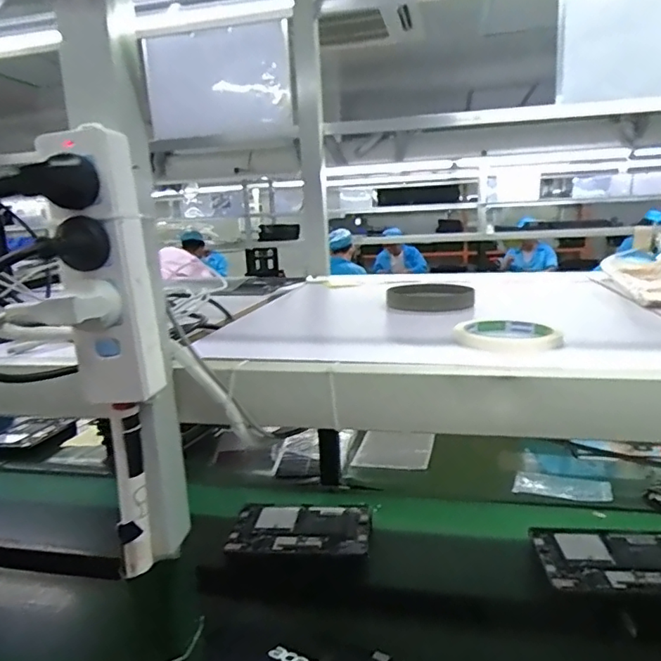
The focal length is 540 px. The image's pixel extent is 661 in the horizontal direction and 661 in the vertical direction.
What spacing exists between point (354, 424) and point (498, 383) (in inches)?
4.68

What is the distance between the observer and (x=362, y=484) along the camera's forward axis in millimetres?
1190

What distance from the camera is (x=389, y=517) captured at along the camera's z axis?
1.065 meters

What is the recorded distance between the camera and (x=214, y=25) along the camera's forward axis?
1.134m

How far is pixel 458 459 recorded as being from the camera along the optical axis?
1.289m

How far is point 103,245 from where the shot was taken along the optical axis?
0.376 meters

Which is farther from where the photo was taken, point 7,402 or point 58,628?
point 58,628

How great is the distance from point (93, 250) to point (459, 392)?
0.288 m

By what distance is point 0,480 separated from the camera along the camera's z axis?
4.803 feet

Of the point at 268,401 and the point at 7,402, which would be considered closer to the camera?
the point at 268,401

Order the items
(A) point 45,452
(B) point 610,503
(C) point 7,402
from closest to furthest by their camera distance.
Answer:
1. (C) point 7,402
2. (B) point 610,503
3. (A) point 45,452

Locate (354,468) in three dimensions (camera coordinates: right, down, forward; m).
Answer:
(0.058, 0.339, 1.315)

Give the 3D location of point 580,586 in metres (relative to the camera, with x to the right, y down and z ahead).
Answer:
(0.381, 0.390, 0.815)

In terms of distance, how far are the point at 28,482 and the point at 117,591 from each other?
67.5 cm

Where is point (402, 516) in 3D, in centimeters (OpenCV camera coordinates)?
(14.4, 37.2, 107.0)

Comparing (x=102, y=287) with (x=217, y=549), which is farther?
(x=217, y=549)

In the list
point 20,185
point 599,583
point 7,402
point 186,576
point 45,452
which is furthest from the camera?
point 45,452

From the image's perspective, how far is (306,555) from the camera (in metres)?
0.916

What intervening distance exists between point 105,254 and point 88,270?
0.061 ft

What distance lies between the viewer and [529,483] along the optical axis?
1.137 meters

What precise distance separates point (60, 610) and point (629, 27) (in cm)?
143.2

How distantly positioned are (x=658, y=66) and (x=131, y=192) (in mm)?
1046

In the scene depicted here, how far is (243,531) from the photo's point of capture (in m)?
1.003
